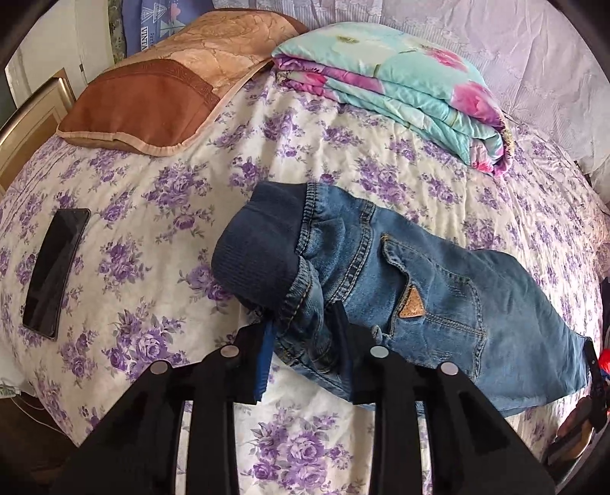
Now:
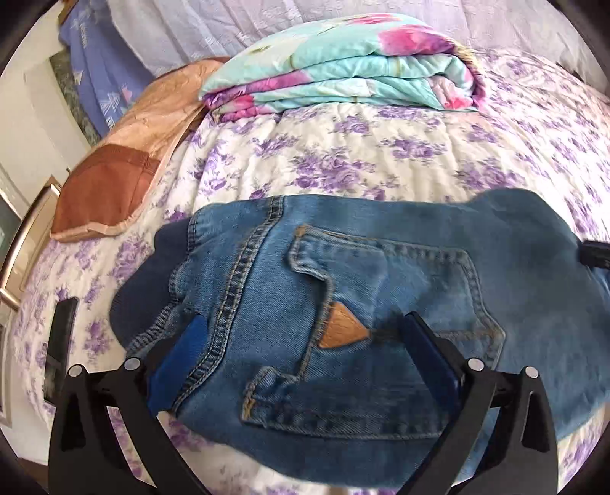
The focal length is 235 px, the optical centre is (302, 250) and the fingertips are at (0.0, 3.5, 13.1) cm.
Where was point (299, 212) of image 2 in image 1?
[381, 223]
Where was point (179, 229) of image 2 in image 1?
[290, 195]
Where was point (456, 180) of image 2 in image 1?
[462, 227]
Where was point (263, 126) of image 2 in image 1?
[329, 112]
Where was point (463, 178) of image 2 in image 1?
[466, 227]
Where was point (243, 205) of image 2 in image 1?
[342, 198]
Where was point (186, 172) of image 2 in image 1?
[258, 126]
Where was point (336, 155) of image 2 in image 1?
[390, 172]
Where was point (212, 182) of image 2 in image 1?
[285, 147]
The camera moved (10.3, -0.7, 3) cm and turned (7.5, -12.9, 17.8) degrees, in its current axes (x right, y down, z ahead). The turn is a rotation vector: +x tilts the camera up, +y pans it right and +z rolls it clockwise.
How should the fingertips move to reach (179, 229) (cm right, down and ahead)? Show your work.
Same point in image 1: (290, 195)
Lens distortion: too large to triangulate
Estimated depth ≈ 14.1 cm
Right of the camera ≈ -8.2 cm
Down from the camera ≈ -1.4 cm
Offset = (right, down, depth) − fingertips = (-8.2, -1.4, 14.1) − (0.0, 3.5, 13.1) = (-8.2, -4.9, 1.0) cm
Would the fingertips close on that exact spot? no
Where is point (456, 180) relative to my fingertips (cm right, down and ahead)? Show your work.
Same point in image 1: (462, 227)
Lens distortion: too large to triangulate
Estimated depth ≈ 16.6 cm
Right of the camera ≈ 13.4 cm
Down from the camera ≈ -6.1 cm
Offset = (right, down, depth) − fingertips = (13.4, -6.1, 16.6) − (0.0, 3.5, 13.1) = (13.4, -9.6, 3.5) cm
Would the fingertips close on that exact spot? no
